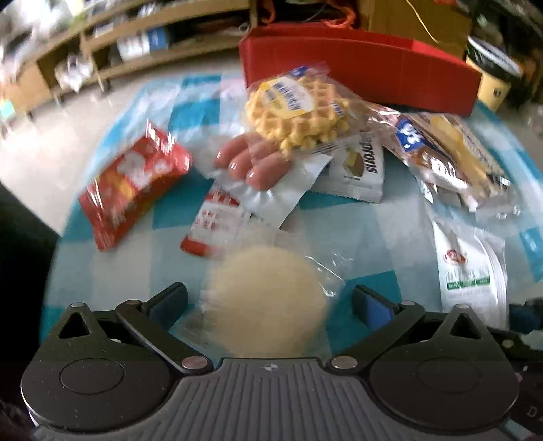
**Question:** how far away is the point at column 198, row 338 from the camera in this shot
Give it in inches.
**Answer:** 5.4 inches.

**Question:** What distance is the point at column 258, row 354 from the camera at in inches?
**Answer:** 4.4 inches.

**Question:** The point at column 301, row 127 vs the point at column 140, row 79, which is nearer the lens?
**Answer:** The point at column 301, row 127.

